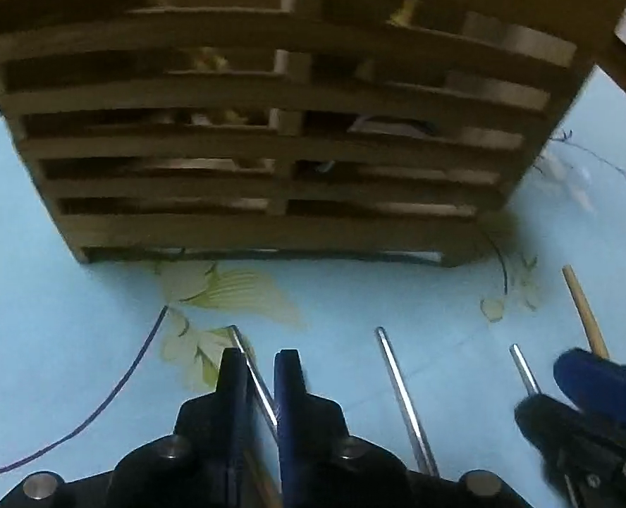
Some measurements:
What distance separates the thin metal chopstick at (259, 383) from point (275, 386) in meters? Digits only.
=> 0.008
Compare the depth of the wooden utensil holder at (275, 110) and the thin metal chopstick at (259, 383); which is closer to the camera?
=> wooden utensil holder
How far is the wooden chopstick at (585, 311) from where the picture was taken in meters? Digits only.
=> 0.172
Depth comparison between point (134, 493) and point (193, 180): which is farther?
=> point (193, 180)
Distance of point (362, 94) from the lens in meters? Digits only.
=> 0.091
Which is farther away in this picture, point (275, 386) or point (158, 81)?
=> point (275, 386)
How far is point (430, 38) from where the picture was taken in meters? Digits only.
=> 0.079
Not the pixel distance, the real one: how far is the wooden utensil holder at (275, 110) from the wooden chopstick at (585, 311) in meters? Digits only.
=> 0.163
